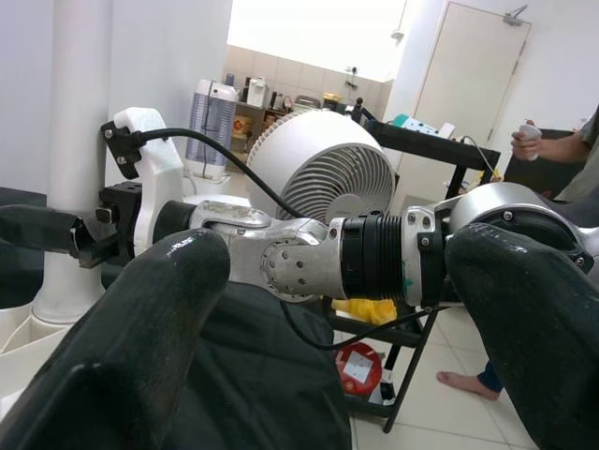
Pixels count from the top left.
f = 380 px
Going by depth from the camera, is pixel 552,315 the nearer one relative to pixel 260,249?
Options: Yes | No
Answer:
Yes
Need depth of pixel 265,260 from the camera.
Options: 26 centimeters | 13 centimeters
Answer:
26 centimeters
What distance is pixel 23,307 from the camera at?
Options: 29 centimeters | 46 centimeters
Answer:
29 centimeters
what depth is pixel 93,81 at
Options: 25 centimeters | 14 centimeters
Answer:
25 centimeters
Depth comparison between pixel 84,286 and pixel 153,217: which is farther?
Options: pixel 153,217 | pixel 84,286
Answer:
pixel 84,286
